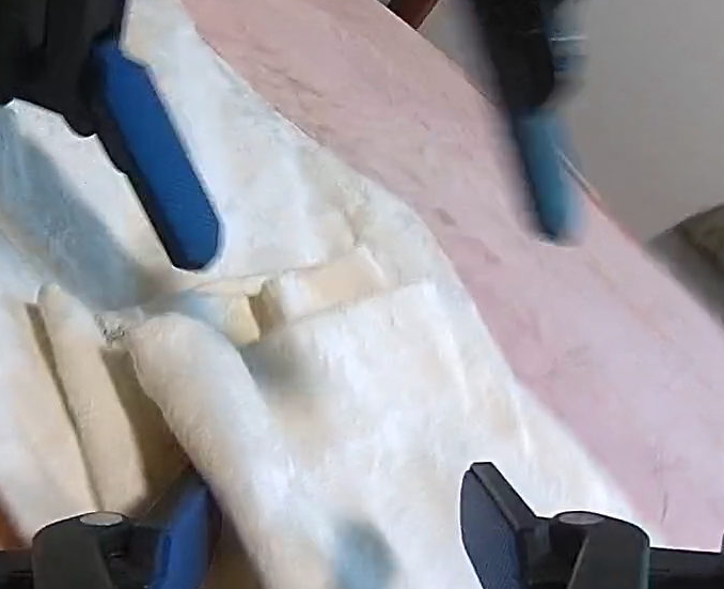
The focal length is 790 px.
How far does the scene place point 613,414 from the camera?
42.7 centimetres

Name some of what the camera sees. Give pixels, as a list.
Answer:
- pants [351, 350]

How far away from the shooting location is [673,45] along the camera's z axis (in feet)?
5.088

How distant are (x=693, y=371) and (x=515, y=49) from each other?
0.546 metres

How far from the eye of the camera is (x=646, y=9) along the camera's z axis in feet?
5.156

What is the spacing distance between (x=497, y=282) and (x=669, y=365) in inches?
7.72

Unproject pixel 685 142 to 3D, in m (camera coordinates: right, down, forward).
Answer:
(0.672, -0.316, 1.552)

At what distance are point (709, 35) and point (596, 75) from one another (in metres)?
0.267

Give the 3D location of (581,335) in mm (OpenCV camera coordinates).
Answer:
(139, 25, 493)

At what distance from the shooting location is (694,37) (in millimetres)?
1524

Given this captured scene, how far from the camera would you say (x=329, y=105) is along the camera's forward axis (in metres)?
0.520

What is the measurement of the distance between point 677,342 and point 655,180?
1.052 m

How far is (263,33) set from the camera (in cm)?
53.1

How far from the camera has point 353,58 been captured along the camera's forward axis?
0.637 meters

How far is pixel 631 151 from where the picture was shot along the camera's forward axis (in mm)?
1615
